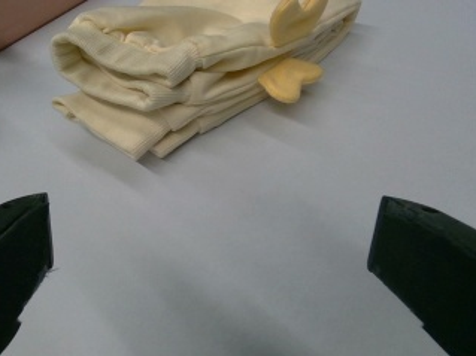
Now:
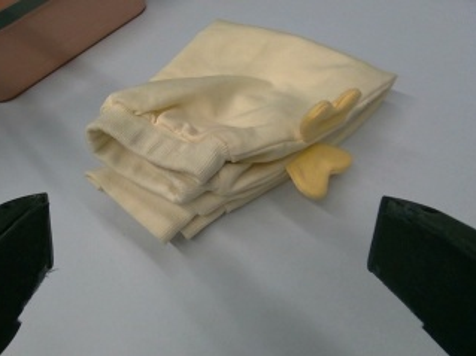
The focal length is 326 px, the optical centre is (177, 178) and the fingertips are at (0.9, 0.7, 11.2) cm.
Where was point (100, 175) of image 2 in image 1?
[69, 99]
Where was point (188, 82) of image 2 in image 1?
[157, 8]
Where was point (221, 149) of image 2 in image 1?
[191, 51]
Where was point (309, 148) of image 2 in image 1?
[280, 60]
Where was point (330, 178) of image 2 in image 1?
[302, 88]
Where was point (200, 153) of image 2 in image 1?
[169, 56]
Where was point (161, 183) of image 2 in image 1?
[131, 95]
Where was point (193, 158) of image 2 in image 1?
[162, 60]
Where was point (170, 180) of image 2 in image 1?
[140, 89]
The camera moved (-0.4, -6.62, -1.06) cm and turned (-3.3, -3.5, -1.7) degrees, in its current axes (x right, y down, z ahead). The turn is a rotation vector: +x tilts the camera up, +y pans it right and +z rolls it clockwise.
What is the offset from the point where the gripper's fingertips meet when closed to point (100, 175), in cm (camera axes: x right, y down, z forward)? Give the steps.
In image 1: (69, 99)
Lens distortion: small
With the camera's turn undone = (69, 99) rotated by (3.3, 3.5, 1.7) degrees = (92, 78)
Disparity in y = 78 - 175 = -97 px
Pixels from centre = 78 - 178 = -100 px
Depth = (focal length · move down - pixels from centre · move ahead) / disparity = (326 · (-6.62) - (-100) · (-1.06)) / (-97) = (-2158.12 - 106) / (-97) = -2264.12 / (-97) = 23.3 cm
Right of the camera = (x - centre x) · depth / focal length = (100 - 177) · 23.3 / 326 = -5.5 cm
Down from the camera = (y - centre y) · depth / focal length = (175 - 178) · 23.3 / 326 = -0.2 cm
From the fingertips = (right, down, depth) - fingertips = (-5.5, -0.2, 23.3) - (0.9, 0.7, 11.2) = (-6.4, -0.9, 12.1) cm
Is that point where the fingertips would close? no
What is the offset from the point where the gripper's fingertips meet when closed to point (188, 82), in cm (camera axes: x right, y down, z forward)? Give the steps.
In image 1: (157, 8)
Lens distortion: small
With the camera's turn undone = (157, 8) rotated by (3.3, 3.5, 1.7) degrees = (182, -17)
Disparity in y = -17 - 82 = -99 px
Pixels from centre = -17 - 178 = -195 px
Depth = (focal length · move down - pixels from centre · move ahead) / disparity = (326 · (-6.62) - (-195) · (-1.06)) / (-99) = (-2158.12 - 206.7) / (-99) = -2364.82 / (-99) = 23.9 cm
Right of the camera = (x - centre x) · depth / focal length = (188 - 177) · 23.9 / 326 = 0.8 cm
Down from the camera = (y - centre y) · depth / focal length = (82 - 178) · 23.9 / 326 = -7.0 cm
From the fingertips = (right, down, depth) - fingertips = (0.8, -7.0, 23.9) - (0.9, 0.7, 11.2) = (-0.1, -7.7, 12.7) cm
Is that point where the fingertips would close? no
